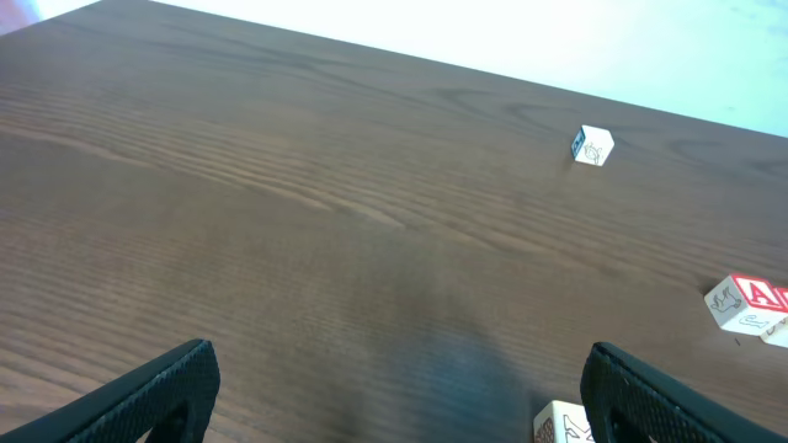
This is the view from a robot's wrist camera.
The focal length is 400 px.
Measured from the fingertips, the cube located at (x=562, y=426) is 14.9 cm away.
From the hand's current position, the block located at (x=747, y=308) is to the right.
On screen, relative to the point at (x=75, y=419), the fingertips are higher.
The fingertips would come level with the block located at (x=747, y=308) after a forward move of 15.2 cm.
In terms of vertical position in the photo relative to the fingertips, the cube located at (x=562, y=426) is further down.
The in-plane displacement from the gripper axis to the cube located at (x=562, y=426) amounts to 8.3 cm to the right and 10.7 cm down.
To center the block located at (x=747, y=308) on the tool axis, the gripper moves 24.6 cm to the right and 10.4 cm down.
